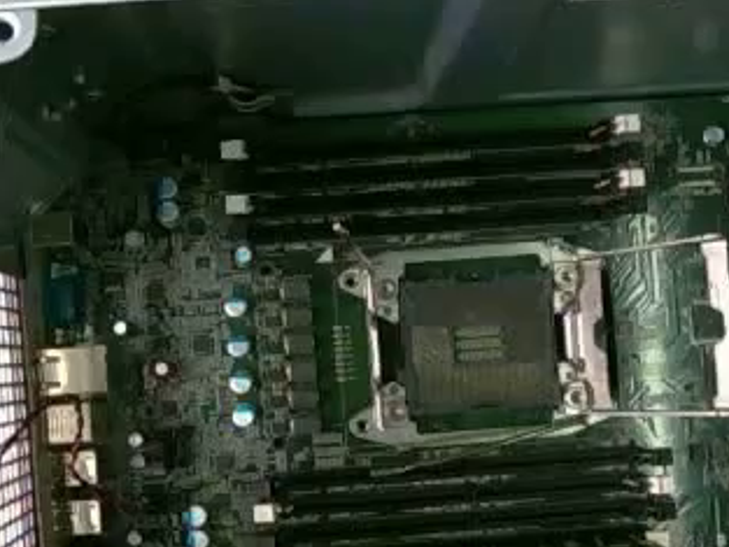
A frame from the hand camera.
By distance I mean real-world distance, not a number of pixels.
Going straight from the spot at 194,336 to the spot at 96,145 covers 8 cm.
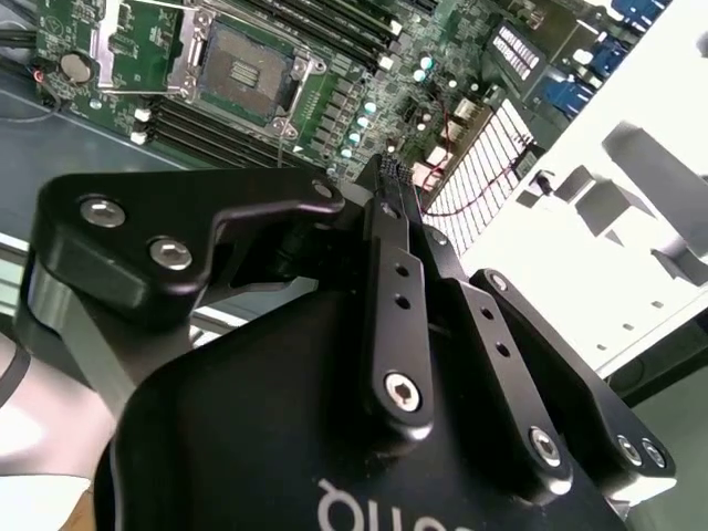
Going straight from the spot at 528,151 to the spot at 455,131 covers 12 cm.
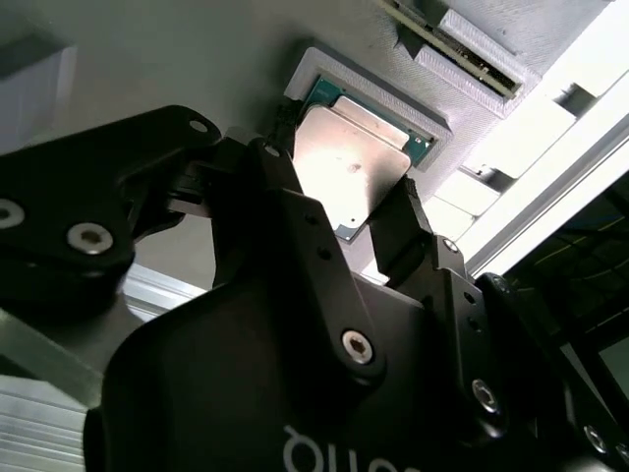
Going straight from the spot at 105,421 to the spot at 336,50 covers 12 cm.
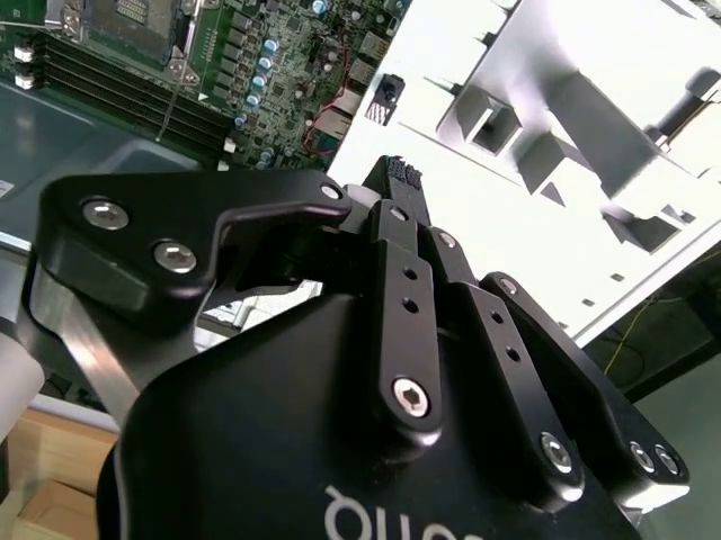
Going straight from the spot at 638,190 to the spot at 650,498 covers 17 cm.
